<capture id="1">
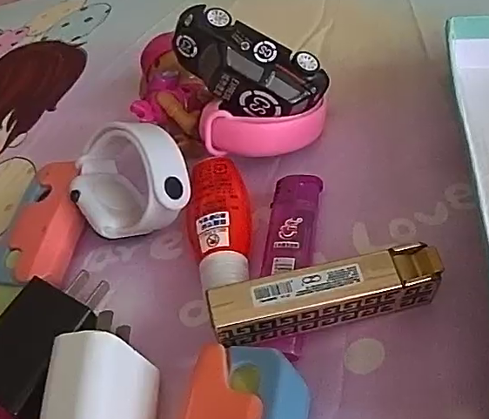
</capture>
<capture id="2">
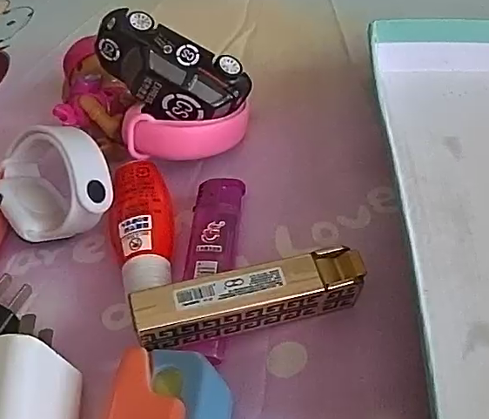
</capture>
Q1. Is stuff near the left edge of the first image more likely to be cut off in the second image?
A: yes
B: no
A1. A

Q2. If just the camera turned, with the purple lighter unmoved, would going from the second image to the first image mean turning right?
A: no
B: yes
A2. A

